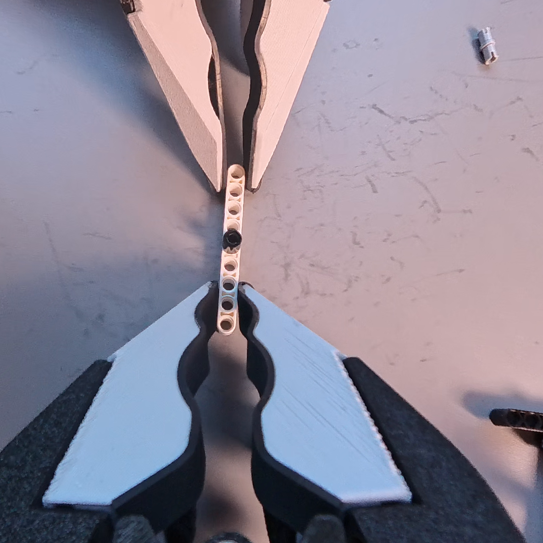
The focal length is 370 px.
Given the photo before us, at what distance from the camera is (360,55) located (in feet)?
0.655

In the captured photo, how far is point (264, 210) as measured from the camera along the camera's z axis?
16.8 centimetres

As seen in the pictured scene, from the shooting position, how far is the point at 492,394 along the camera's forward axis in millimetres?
164

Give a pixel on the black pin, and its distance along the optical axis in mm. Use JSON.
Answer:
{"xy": [231, 238], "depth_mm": 149}

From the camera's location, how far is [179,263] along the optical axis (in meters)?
0.154

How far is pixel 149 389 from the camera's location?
8.0 centimetres

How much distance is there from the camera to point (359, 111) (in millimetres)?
191

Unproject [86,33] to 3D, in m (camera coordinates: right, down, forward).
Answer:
(-0.085, -0.105, 0.176)

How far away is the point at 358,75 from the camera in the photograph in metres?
0.196

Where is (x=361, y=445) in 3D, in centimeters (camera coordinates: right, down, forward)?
(1.7, 3.5, 7.1)

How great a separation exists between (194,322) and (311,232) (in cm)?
8.0

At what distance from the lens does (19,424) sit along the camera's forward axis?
12.4cm
